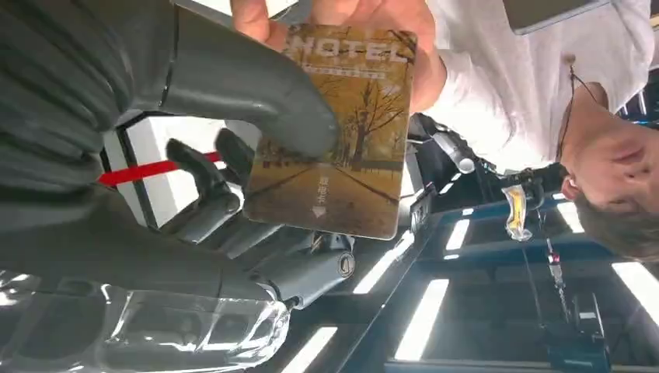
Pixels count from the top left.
The camera sees point column 366, row 228 at a depth of 11.8 centimetres.
In camera coordinates, point column 397, row 155 has a depth of 12.0 centimetres.
The segment joining point column 397, row 155 and point column 366, row 228 has a length of 2.8 centimetres.
